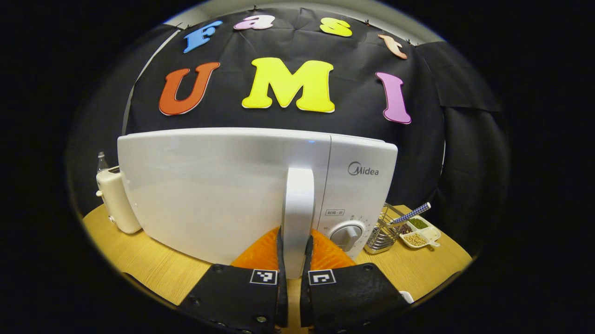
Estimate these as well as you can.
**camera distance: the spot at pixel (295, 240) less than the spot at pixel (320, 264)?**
No.

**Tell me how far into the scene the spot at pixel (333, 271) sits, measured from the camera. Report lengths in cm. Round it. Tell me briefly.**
Seen from the camera, the spot at pixel (333, 271) lies at a depth of 6 cm.

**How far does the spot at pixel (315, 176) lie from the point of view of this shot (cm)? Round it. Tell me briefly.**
Looking through the camera, the spot at pixel (315, 176) is about 13 cm away.

